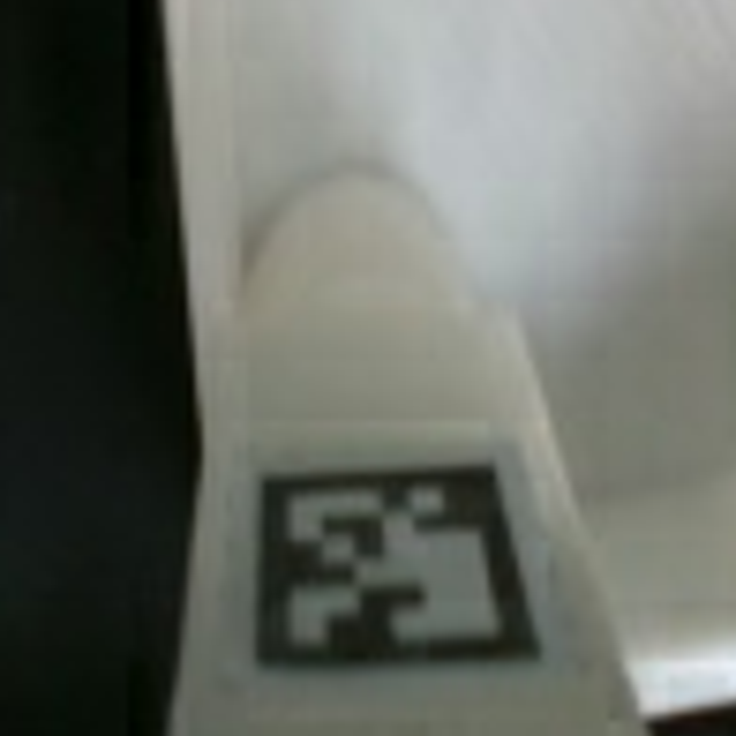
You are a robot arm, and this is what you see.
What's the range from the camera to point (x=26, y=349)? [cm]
15.2 cm
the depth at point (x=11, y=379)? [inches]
6.0 in
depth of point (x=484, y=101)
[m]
0.149 m
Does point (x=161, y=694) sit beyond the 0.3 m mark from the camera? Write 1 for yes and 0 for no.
0
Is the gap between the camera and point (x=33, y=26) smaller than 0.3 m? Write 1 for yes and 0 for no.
1
